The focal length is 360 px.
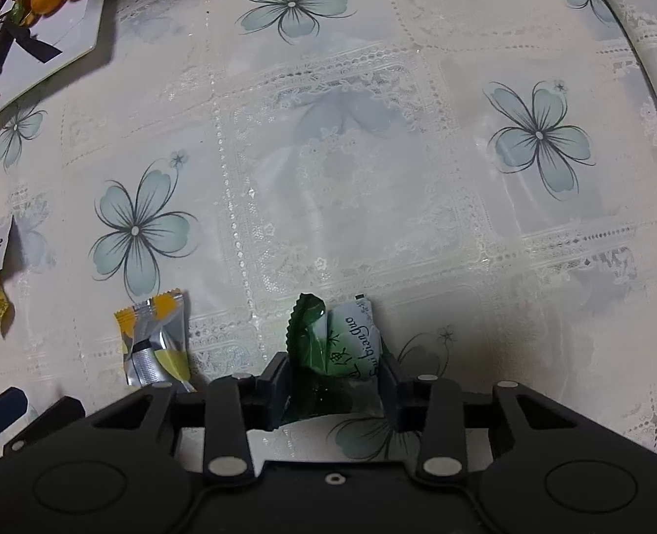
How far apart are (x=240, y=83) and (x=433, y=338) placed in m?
0.183

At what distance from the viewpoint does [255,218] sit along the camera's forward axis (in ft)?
0.626

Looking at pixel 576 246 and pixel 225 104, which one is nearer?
pixel 576 246

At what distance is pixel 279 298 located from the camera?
0.613 ft

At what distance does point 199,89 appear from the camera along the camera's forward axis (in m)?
0.200

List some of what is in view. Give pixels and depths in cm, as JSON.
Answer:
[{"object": "green-and-white candy", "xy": [338, 342], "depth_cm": 13.5}]

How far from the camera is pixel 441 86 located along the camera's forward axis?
0.189m

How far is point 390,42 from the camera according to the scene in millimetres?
193

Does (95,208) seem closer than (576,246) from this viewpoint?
No

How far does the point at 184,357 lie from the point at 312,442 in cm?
8.3

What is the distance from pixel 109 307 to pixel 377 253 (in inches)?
6.37

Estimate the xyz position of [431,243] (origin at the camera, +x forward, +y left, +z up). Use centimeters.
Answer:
(18.3, -5.3, 1.2)

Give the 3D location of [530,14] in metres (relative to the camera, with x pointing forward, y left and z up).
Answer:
(0.188, -0.144, 0.184)

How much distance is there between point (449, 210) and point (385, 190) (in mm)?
36

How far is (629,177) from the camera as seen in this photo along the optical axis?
0.175 meters

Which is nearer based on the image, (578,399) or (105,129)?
(578,399)

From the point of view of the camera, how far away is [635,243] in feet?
0.566

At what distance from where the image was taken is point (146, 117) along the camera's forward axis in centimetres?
20.1
